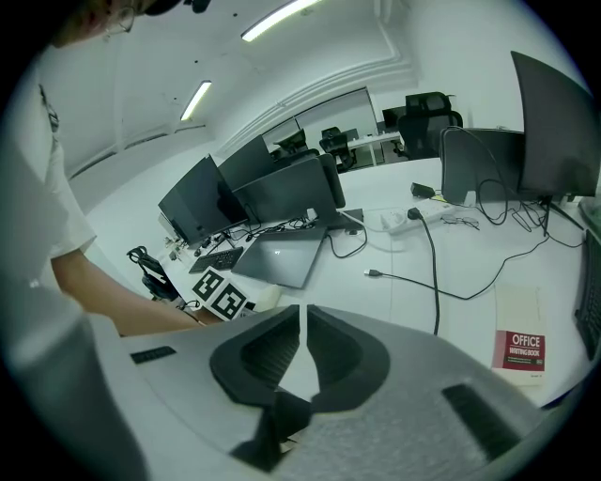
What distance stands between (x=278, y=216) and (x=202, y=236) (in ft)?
1.766

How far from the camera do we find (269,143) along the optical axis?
3.673 metres

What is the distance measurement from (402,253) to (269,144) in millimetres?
4521

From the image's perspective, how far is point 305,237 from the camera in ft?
1.714

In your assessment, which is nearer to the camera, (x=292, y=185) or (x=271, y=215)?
(x=292, y=185)

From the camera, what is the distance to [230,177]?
923mm

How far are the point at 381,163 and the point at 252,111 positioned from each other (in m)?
3.442

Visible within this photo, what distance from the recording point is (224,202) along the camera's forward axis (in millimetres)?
642

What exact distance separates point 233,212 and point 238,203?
0.067m

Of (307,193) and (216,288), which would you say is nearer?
(216,288)

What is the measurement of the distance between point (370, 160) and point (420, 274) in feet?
11.354

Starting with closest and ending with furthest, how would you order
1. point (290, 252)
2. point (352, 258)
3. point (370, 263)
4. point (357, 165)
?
point (370, 263) → point (352, 258) → point (290, 252) → point (357, 165)

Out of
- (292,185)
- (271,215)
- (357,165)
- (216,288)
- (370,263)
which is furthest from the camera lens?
(357,165)

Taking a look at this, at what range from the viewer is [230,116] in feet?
9.848

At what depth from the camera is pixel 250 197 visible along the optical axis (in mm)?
726

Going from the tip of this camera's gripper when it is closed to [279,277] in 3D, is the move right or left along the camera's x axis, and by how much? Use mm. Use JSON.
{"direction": "left", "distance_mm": 64}

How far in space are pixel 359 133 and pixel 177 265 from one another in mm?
3915

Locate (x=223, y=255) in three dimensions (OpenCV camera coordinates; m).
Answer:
(-0.435, 0.108, 0.712)

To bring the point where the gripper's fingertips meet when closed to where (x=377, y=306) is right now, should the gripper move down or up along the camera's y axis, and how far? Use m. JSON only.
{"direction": "down", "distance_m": 0.100}

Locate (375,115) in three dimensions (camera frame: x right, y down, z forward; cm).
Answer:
(152.5, -252.7, 224.3)

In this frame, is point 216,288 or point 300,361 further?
point 300,361

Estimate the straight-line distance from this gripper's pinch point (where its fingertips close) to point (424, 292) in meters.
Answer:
0.305

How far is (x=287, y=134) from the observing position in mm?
3343

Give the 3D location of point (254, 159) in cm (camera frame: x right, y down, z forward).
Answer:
(-28.7, -46.0, 77.2)

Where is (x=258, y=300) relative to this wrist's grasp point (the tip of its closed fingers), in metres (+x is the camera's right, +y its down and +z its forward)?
(-0.118, 0.132, 0.267)

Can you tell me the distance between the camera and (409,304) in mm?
234

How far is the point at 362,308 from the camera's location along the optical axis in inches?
10.86
